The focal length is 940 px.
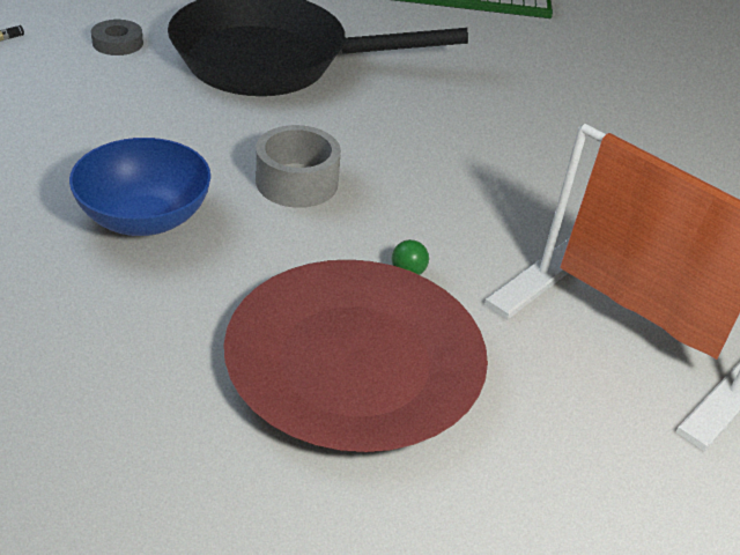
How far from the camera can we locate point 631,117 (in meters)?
1.277

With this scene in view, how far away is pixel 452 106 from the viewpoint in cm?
125.7

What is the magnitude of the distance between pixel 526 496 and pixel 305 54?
757 mm

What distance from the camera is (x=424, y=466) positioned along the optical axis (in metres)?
0.810

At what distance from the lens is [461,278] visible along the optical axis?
3.278 ft

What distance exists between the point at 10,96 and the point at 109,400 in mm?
535

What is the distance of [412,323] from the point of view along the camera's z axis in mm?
933

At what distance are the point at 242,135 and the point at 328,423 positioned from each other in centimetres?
47.2

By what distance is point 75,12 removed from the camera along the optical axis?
4.474 ft

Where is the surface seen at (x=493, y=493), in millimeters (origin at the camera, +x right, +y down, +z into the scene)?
(104, 183, 796)

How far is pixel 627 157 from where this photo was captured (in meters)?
0.854

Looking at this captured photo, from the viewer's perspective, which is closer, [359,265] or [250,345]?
[250,345]

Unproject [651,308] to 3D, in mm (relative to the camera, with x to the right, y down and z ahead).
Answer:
(271, 29, 906)

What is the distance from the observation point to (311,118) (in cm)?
120.6

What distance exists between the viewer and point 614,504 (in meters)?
0.798

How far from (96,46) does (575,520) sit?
903 mm

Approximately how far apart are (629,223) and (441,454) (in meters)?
0.281

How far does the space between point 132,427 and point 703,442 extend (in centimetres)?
50.7

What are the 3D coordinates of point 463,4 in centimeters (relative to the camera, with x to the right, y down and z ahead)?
(14.6, -42.9, 147.4)
